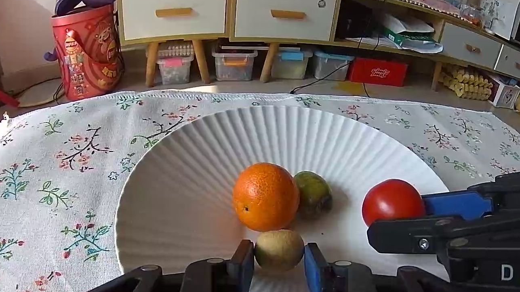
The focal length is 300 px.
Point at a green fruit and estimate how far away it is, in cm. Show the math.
Pixel: (315, 194)
Endpoints: (310, 172), (317, 217)
Size in the image = √((317 - 310)² + (217 - 172)²) = 46 px
Real size ≈ 3.0 cm
Distance from the camera = focal length · real size / size in the image = 300 · 3.0 / 46 = 19.6 cm
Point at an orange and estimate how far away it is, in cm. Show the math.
Pixel: (266, 192)
Endpoints: (232, 197), (299, 197)
Size in the image = 299 - 232 = 67 px
Real size ≈ 3.9 cm
Distance from the camera = focal length · real size / size in the image = 300 · 3.9 / 67 = 17.5 cm
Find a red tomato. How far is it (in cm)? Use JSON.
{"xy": [394, 197], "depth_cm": 15.3}
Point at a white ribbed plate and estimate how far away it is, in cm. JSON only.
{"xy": [176, 217], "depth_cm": 16.6}
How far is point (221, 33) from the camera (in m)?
0.94
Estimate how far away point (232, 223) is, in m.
0.19
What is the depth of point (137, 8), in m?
0.79
